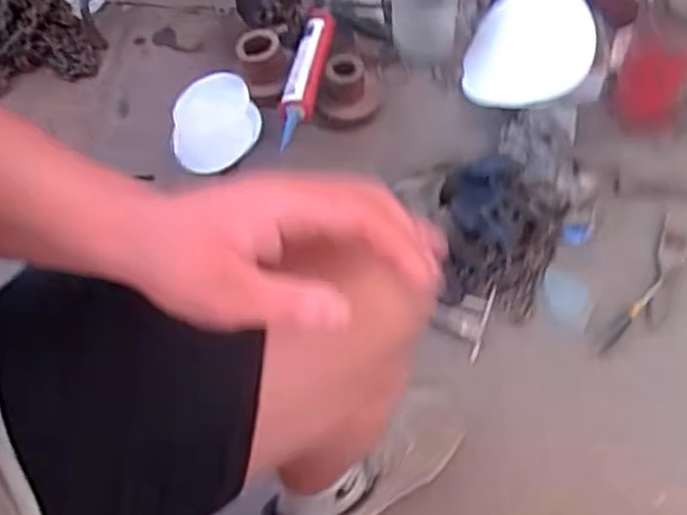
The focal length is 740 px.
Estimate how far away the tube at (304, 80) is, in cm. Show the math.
Endpoints: (324, 8), (285, 149)
Real size: about 25.3 cm
Size in the image = sqrt((324 - 285)^2 + (149 - 8)^2) = 146 px
Distance = focal length * real size / size in the image = 740 * 25.3 / 146 = 128.2 cm
